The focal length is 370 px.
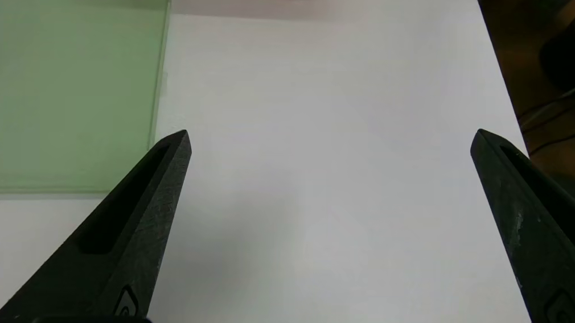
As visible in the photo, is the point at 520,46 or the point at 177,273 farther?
the point at 520,46

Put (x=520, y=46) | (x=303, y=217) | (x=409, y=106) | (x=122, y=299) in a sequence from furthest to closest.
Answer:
(x=520, y=46), (x=409, y=106), (x=303, y=217), (x=122, y=299)

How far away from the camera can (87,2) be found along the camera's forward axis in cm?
42.1

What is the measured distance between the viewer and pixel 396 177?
14.89 inches

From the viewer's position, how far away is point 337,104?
40.5 cm

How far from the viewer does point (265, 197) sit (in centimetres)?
35.6

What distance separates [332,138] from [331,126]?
14mm

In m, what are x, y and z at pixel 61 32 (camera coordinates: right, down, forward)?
(-0.245, -0.140, 0.402)

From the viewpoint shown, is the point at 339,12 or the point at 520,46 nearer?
the point at 339,12

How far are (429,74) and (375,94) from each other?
0.078 m

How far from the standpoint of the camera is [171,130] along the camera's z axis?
37.3cm

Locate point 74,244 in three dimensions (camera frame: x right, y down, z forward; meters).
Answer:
(-0.043, 0.017, 0.075)

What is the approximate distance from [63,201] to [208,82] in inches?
7.09

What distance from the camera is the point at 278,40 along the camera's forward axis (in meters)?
0.432

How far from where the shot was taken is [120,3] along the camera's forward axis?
0.425 m

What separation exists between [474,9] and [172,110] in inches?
16.38

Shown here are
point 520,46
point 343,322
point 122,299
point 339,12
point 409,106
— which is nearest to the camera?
point 122,299

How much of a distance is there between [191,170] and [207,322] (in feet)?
0.452

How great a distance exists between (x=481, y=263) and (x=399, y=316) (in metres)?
0.100

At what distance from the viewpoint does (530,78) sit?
1.442 metres

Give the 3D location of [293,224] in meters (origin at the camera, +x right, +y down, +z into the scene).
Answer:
(0.006, 0.060, 0.349)

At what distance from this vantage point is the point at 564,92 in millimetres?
1426
